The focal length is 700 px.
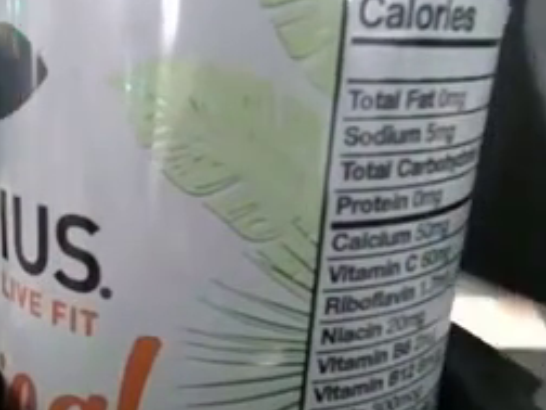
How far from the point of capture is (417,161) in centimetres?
6.7

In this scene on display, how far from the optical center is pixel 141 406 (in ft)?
0.203

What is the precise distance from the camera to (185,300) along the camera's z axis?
60 millimetres

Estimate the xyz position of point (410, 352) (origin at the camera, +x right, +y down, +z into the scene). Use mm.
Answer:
(14, 15, 74)

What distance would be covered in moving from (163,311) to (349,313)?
1.8cm

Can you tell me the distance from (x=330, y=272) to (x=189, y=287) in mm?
13

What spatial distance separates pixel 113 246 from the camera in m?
0.059

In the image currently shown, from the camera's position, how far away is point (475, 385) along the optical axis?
81 millimetres

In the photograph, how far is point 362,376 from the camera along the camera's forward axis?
70 millimetres

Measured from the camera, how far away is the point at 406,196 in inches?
2.62

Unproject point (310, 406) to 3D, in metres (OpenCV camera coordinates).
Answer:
(0.003, 0.019, 0.067)

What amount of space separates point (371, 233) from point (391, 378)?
0.017m

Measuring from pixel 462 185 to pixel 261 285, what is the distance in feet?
0.081

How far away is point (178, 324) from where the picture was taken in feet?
0.199

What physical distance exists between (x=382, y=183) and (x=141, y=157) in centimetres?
2.2

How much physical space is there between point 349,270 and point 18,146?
0.032 m

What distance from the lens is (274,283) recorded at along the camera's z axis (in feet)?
0.204

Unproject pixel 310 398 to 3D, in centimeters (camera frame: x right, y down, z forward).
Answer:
(0.3, 1.8, 6.7)
